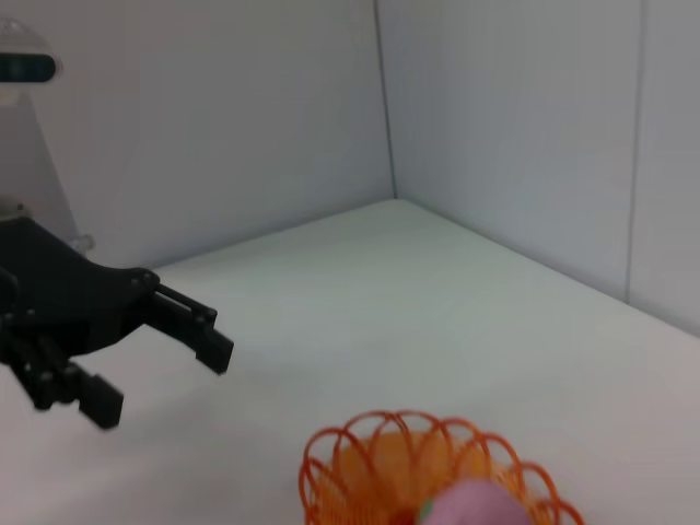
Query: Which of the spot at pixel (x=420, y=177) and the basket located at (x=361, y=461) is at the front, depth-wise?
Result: The basket located at (x=361, y=461)
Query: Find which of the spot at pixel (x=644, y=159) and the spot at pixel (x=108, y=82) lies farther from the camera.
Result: The spot at pixel (x=108, y=82)
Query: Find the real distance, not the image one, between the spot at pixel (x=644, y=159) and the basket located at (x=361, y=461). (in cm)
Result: 31.8 cm
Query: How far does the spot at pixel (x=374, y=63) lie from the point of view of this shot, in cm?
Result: 82.7 cm
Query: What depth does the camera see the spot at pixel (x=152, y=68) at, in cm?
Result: 71.9 cm
